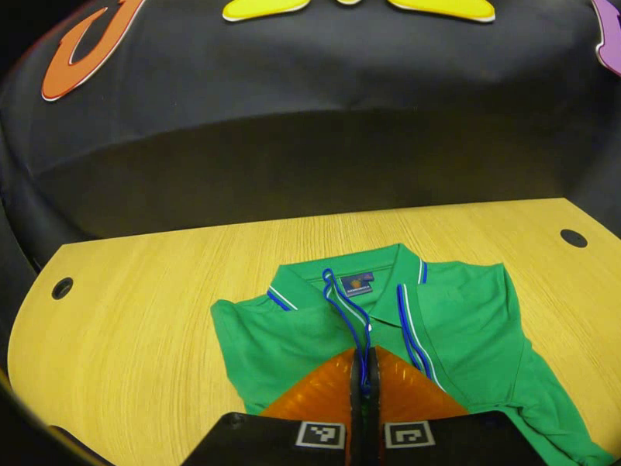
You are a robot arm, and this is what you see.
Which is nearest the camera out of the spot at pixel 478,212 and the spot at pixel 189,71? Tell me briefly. The spot at pixel 189,71 is the nearer one.
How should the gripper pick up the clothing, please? Pinch the fabric gently.
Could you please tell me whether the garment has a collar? Yes, the garment has a collar.
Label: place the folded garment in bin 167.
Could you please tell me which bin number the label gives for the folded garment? The label gives bin number 167.
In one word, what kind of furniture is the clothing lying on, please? Table
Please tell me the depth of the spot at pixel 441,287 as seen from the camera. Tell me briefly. About 19.6 centimetres.
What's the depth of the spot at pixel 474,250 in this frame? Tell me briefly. 24.0 centimetres from the camera.
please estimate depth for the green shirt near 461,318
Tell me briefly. The green shirt near 461,318 sits about 16.6 centimetres away.
